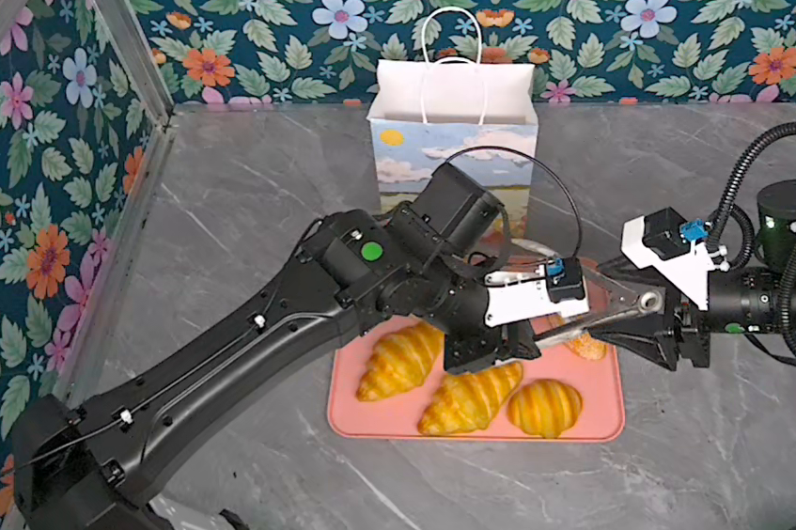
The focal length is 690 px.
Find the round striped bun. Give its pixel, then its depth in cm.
(546, 407), 84.5 cm
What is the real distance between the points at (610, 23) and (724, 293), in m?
0.659
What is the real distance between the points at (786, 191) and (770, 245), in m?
0.046
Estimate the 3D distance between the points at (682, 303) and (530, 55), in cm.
68.1
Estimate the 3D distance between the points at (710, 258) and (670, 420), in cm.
41.8
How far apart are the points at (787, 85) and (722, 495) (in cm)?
73.7
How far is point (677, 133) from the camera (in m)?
1.196
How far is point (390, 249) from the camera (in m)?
0.510
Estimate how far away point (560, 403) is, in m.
0.855
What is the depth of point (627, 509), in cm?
81.8
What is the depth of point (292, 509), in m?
0.826
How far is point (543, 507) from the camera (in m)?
0.820
